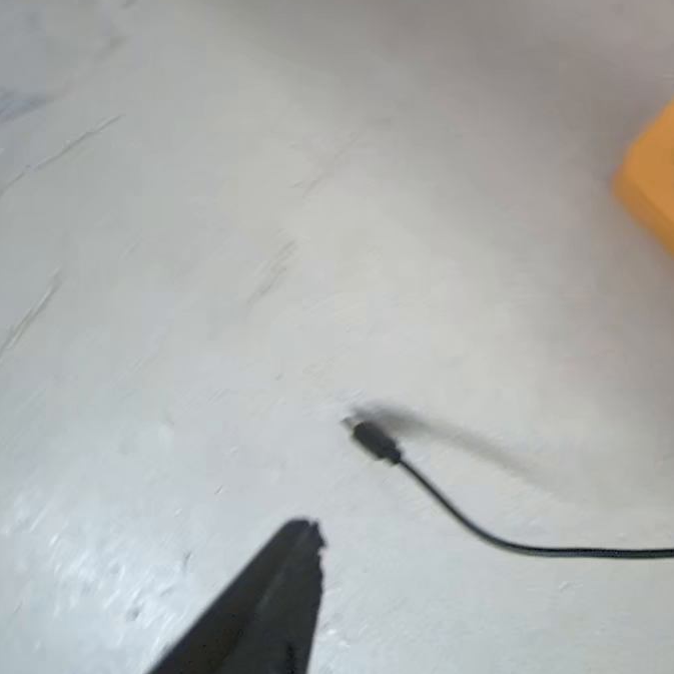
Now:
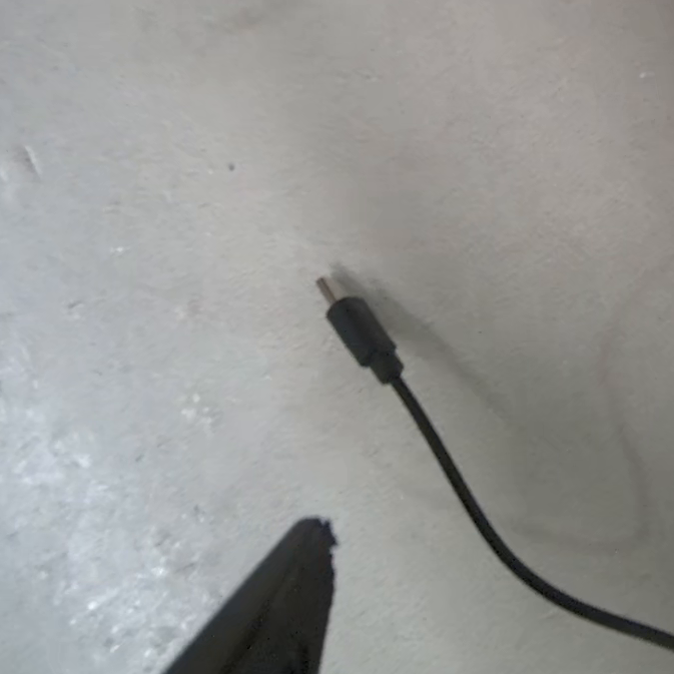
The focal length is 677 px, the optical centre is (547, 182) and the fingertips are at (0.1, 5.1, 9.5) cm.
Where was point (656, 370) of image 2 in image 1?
[581, 395]
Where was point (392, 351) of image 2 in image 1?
[394, 445]
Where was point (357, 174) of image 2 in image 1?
[352, 350]
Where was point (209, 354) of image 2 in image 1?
[299, 491]
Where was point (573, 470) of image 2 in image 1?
[546, 481]
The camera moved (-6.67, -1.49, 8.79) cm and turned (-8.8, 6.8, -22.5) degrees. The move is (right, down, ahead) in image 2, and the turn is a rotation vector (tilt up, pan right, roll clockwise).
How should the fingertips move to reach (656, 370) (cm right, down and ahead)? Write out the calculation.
In image 1: (581, 395)
Lens distortion: small
With the camera's turn undone = (581, 395) rotated by (8.8, -6.8, 22.5) degrees = (441, 270)
Parallax in x = 441 - 656 = -215 px
Pixels from centre = 441 - 547 = -106 px
Depth = (focal length * move right - pixels from centre * move ahead) / parallax = (677 * (-6.67) - (-106) * 8.79) / (-215) = (-4515.59 - (-931.74)) / (-215) = -3583.85 / (-215) = 16.7 cm
Right of the camera: about 2.7 cm
Down from the camera: about 4.3 cm
From the fingertips = (right, down, depth) - fingertips = (2.7, 4.3, 16.7) - (0.1, 5.1, 9.5) = (2.6, -0.8, 7.2) cm
Would the fingertips close on that exact spot? no
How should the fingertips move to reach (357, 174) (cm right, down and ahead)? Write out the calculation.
In image 1: (352, 350)
Lens distortion: small
With the camera's turn undone = (352, 350) rotated by (8.8, -6.8, 22.5) degrees = (236, 146)
Parallax in x = 236 - 357 = -121 px
Pixels from centre = 236 - 547 = -311 px
Depth = (focal length * move right - pixels from centre * move ahead) / parallax = (677 * (-6.67) - (-311) * 8.79) / (-121) = (-4515.59 - (-2733.69)) / (-121) = -1781.9 / (-121) = 14.7 cm
Right of the camera = (x - centre x) * depth / focal length = (357 - 547) * 14.7 / 677 = -4.1 cm
Down from the camera = (y - centre y) * depth / focal length = (174 - 182) * 14.7 / 677 = -0.2 cm
From the fingertips = (right, down, depth) - fingertips = (-4.1, -0.2, 14.7) - (0.1, 5.1, 9.5) = (-4.2, -5.3, 5.2) cm
Would the fingertips close on that exact spot? no
